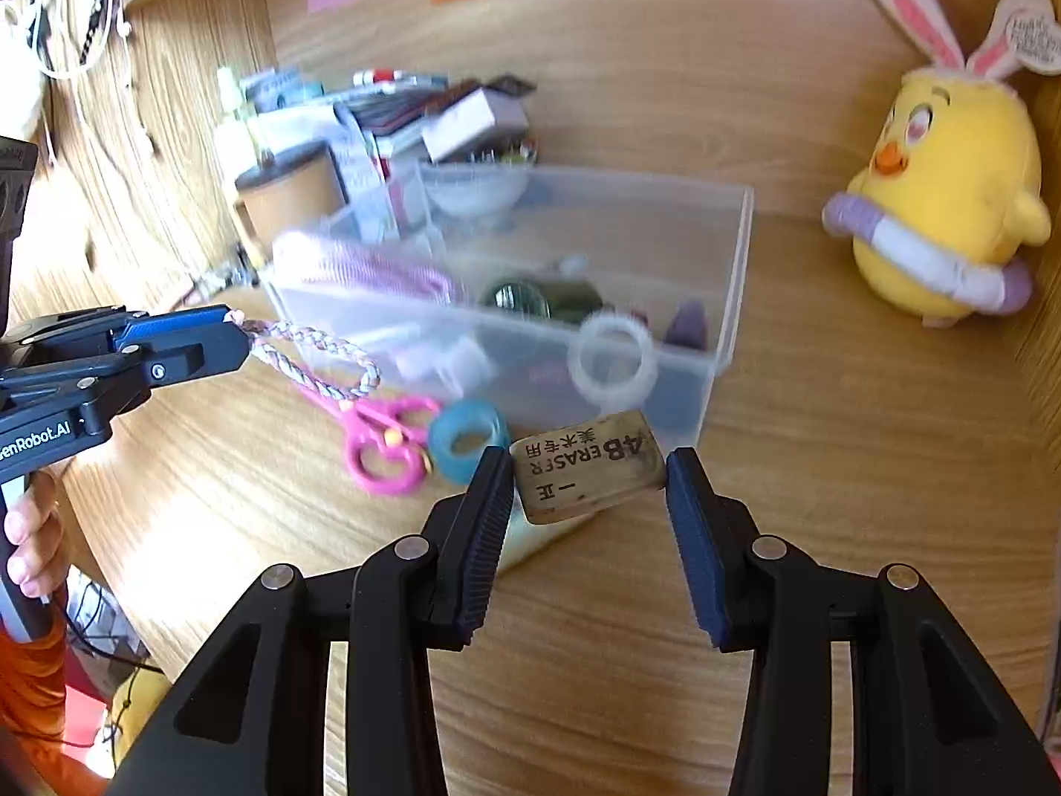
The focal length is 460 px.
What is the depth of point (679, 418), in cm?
17.8
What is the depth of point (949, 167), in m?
0.184
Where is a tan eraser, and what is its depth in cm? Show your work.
Position in the image: (588, 467)
Edges: (577, 425), (600, 509)
Span in the image = √((600 - 577)² + (509 - 425)²) = 87 px
True span ≈ 2.4 cm
Depth = focal length · true span / span in the image = 460 · 2.4 / 87 = 12.7 cm
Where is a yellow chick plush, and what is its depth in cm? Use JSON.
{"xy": [943, 205], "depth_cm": 19.3}
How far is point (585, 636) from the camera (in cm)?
14.8
